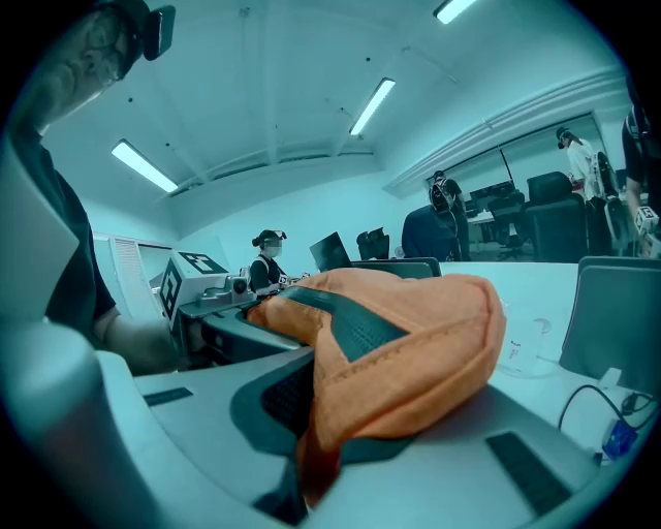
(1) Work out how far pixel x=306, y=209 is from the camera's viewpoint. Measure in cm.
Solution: 299.2 centimetres
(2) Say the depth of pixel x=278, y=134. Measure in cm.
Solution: 225.0 centimetres
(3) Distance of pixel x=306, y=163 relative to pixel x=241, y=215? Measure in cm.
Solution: 180.9 centimetres
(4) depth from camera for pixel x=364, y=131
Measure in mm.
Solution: 2765 millimetres
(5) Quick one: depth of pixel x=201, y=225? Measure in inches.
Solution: 97.4 inches
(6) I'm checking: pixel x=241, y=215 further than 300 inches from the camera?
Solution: no
